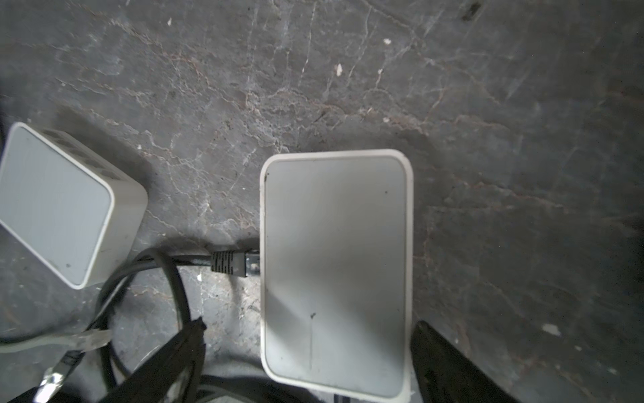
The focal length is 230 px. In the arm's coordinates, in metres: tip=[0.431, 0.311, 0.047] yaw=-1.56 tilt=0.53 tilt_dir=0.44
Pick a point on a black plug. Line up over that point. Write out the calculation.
Black plug: at (236, 267)
Where the gripper would land: (312, 318)
Gap right in the image: about -0.048 m
Gap up in the image: about 0.016 m
Image right, in the arm's axes = (cos(yaw), sin(yaw)) = (cos(-1.56), sin(-1.56)) = (0.011, -1.000)
Image up, in the arm's axes = (-sin(yaw), cos(yaw)) = (1.000, 0.011)
Move = gap right * image right + gap up * image up = -0.048 * (0.011, -1.000) + 0.016 * (1.000, 0.011) = (0.015, 0.048) m
Target = tip + move = (0.431, 0.311) + (0.015, 0.048) = (0.446, 0.359) m
Distance to move = sqrt(0.015^2 + 0.048^2) = 0.050 m
Lined up before the move (within 0.02 m)? 0.050 >= 0.02, so no
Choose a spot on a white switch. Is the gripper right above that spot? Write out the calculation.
White switch: at (334, 272)
Where the gripper would land: (312, 318)
Gap right in the image: about 0.010 m
Gap up in the image: about 0.021 m
Image right, in the arm's axes = (cos(yaw), sin(yaw)) = (cos(-1.56), sin(-1.56)) = (0.011, -1.000)
Image up, in the arm's axes = (-sin(yaw), cos(yaw)) = (1.000, 0.011)
Move = gap right * image right + gap up * image up = 0.010 * (0.011, -1.000) + 0.021 * (1.000, 0.011) = (0.021, -0.010) m
Target = tip + move = (0.431, 0.311) + (0.021, -0.010) = (0.452, 0.301) m
Distance to move = sqrt(0.021^2 + (-0.010)^2) = 0.023 m
Lined up (within 0.02 m)? 0.023 >= 0.02, so no
